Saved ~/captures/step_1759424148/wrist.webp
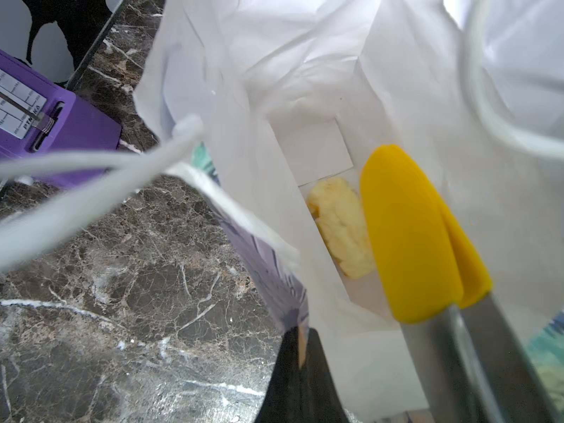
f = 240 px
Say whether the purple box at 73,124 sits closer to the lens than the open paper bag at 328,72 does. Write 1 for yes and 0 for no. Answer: 0
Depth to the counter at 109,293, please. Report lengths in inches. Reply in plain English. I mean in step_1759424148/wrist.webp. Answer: Relative to the camera, the counter at 109,293 sits at a depth of 11 inches.
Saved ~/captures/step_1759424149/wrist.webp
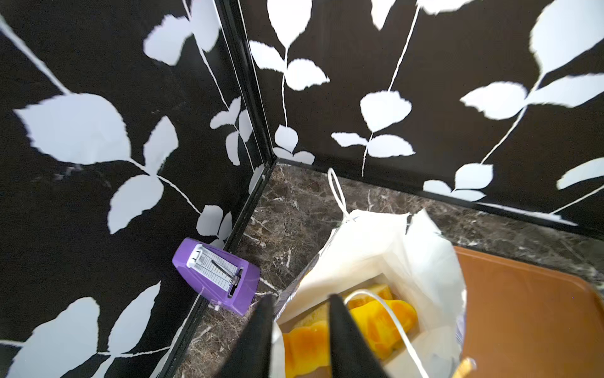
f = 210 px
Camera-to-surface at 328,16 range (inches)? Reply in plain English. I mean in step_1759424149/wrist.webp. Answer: The scene depth at the surface at 328,16 is 14 inches.
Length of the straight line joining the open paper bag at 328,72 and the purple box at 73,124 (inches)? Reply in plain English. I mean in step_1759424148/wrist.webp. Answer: Measured in 3D, the distance from the open paper bag at 328,72 to the purple box at 73,124 is 11 inches.
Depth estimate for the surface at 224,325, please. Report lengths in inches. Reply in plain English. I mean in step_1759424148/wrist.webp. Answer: Relative to the camera, the surface at 224,325 sits at a depth of 11 inches.
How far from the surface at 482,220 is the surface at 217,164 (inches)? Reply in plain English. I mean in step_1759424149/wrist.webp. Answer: Straight-line distance, the surface at 217,164 to the surface at 482,220: 25 inches.
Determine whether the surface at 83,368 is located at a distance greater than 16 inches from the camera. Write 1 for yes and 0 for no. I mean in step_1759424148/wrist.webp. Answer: 0
